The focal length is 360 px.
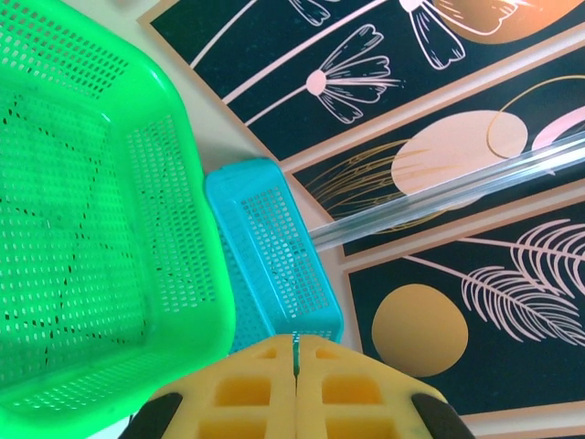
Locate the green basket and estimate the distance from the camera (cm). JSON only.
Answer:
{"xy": [174, 239], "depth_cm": 44.2}

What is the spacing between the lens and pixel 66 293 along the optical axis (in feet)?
1.15

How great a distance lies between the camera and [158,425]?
56 mm

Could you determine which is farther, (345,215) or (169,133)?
(345,215)

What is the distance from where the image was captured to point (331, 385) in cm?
7.1

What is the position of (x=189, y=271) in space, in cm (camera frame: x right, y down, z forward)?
(-12.0, 5.9, 43.1)

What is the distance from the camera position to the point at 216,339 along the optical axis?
38.8 centimetres

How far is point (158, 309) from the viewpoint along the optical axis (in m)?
0.43

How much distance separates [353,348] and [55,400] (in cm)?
58.8

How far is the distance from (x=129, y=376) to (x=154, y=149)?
0.900ft

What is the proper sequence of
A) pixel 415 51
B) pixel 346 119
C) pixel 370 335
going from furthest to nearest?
pixel 370 335
pixel 346 119
pixel 415 51

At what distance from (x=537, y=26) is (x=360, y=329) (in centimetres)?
59.2

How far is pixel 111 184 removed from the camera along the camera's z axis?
444mm

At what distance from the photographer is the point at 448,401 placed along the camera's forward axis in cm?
62.6

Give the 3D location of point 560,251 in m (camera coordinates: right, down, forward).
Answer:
(0.477, 0.054, 0.632)

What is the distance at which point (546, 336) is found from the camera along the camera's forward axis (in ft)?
1.95

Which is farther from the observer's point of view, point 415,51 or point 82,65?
point 415,51

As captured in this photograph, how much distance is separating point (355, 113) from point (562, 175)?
1.415 feet
